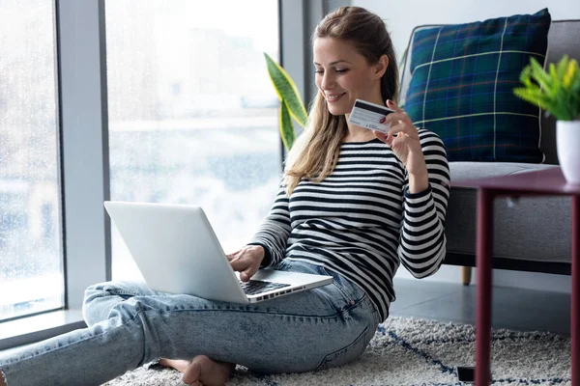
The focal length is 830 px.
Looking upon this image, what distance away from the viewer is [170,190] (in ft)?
9.40

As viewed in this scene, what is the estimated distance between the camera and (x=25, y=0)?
90.8 inches

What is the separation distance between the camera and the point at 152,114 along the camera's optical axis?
277 centimetres

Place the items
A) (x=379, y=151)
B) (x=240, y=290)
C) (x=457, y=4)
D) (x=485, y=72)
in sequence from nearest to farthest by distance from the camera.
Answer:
1. (x=240, y=290)
2. (x=379, y=151)
3. (x=485, y=72)
4. (x=457, y=4)

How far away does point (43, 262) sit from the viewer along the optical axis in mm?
2400

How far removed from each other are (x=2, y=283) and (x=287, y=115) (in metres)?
1.15

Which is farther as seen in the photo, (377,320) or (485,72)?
(485,72)

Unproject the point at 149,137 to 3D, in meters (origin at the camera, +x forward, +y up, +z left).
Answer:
(2.76, 0.18, 0.47)

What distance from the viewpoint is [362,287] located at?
1.77 metres

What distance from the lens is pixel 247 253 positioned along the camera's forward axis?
5.81ft

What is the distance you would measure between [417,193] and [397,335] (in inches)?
23.5

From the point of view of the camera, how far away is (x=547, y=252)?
1.91 metres

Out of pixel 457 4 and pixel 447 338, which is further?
pixel 457 4

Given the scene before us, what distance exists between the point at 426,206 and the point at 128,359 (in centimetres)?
65

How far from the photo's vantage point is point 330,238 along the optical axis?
1817mm

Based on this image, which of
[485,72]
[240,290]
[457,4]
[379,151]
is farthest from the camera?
[457,4]

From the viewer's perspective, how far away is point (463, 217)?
2.04 meters

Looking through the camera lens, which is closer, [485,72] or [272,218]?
[272,218]

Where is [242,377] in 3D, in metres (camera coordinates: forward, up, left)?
(1.73, -0.39, 0.10)

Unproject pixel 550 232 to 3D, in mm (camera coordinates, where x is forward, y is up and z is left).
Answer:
(1898, -89, -595)

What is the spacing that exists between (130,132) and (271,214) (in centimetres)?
86

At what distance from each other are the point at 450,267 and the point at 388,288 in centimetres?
123

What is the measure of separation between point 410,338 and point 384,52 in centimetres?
72
